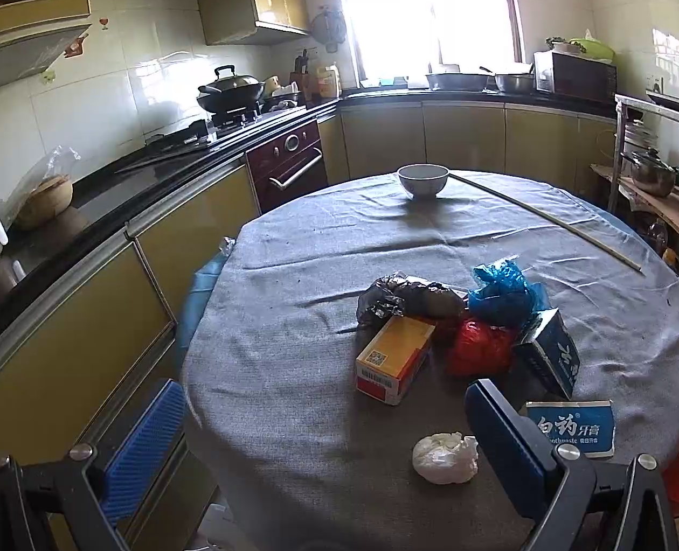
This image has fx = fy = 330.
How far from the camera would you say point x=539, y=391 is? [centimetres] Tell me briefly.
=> The estimated depth of point x=539, y=391 from the camera is 27.4 centimetres.
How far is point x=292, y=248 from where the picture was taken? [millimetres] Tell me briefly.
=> The distance between the lens and point x=292, y=248 is 593 millimetres.
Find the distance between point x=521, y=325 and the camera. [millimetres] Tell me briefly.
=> The z-distance from the camera to point x=521, y=325 is 295 millimetres.
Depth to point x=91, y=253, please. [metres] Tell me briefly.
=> The camera is separated from point x=91, y=253 by 0.419 metres.
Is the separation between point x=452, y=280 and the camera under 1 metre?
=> yes
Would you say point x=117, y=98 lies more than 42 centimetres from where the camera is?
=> yes
